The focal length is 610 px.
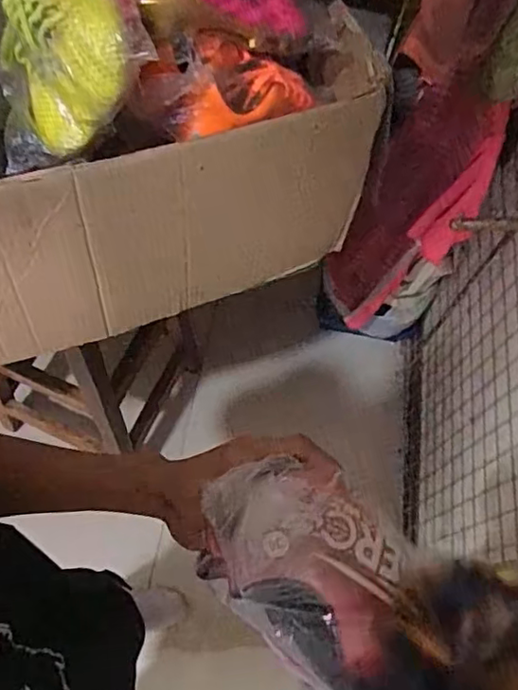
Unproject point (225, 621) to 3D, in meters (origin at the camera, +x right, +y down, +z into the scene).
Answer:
(-0.079, 0.651, 1.446)

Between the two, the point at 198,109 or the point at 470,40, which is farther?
the point at 470,40

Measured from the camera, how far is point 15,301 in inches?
25.70

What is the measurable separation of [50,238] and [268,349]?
1208mm

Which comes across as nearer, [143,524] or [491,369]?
[491,369]

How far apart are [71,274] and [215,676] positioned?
1.13m

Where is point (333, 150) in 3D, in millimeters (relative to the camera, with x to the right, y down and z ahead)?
(81, -212, 656)

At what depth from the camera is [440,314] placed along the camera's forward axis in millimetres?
1525

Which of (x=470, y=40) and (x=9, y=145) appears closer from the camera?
(x=9, y=145)

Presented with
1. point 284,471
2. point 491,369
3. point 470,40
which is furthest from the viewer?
point 491,369

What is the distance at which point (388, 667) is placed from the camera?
1.048 ft

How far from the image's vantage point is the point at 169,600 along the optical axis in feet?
4.73

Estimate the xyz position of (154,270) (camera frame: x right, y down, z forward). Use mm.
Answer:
(-118, -85, 680)

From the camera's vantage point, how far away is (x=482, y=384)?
1.22 metres

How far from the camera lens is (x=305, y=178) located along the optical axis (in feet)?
2.20

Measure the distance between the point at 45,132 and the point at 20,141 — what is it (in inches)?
1.09

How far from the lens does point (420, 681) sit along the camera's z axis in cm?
31.7

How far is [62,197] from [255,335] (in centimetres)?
121.6

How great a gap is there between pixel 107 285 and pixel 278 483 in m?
0.41

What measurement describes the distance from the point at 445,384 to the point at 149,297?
889 millimetres

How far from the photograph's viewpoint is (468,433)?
126.4cm

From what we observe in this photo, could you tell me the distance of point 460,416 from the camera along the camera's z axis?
1.31 m

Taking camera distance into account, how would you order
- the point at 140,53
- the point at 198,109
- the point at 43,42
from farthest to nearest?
the point at 198,109
the point at 43,42
the point at 140,53
